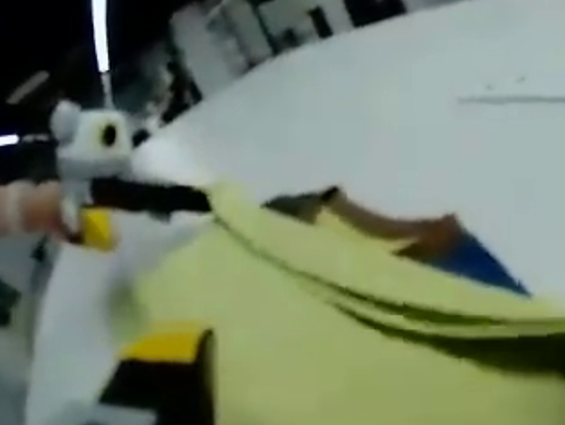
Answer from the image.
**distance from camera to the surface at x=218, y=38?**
5561mm

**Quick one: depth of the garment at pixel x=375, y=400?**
141mm

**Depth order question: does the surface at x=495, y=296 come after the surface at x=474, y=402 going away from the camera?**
yep

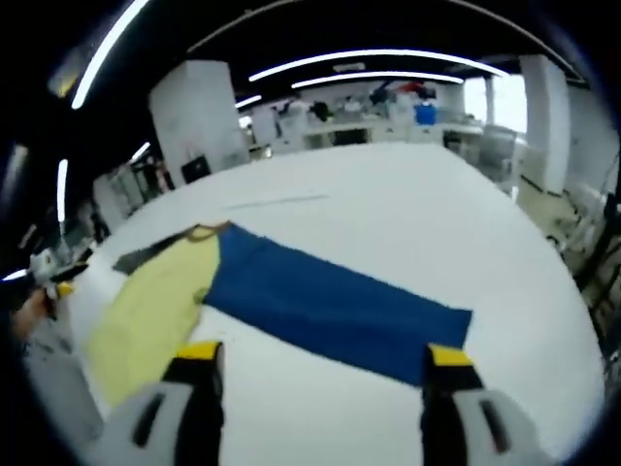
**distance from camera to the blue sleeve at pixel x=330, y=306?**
207mm

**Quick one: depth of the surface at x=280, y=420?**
119mm

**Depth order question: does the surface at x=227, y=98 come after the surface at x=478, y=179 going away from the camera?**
yep

